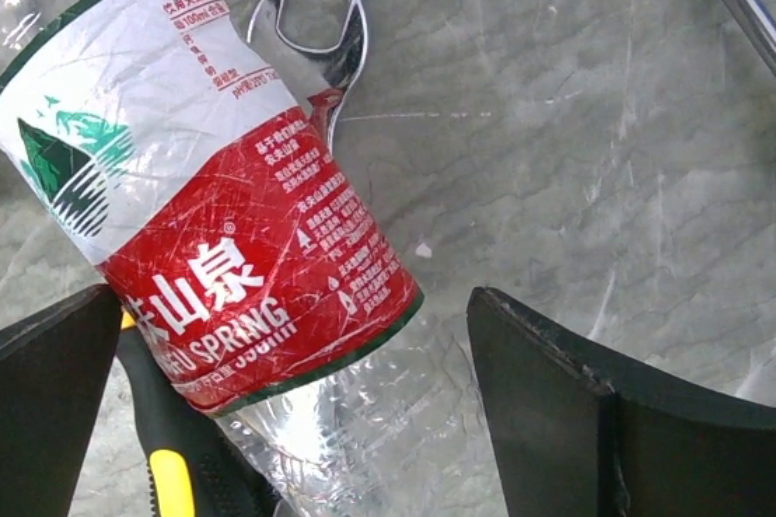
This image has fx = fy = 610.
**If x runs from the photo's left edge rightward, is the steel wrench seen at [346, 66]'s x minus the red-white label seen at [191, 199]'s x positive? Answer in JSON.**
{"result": "yes"}

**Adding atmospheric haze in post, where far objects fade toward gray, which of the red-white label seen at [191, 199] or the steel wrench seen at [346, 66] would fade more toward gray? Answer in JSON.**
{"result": "the steel wrench"}

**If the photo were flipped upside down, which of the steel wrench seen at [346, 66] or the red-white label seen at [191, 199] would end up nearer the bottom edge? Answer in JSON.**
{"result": "the steel wrench"}

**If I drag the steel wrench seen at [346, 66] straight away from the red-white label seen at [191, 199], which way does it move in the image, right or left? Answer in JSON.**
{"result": "right"}

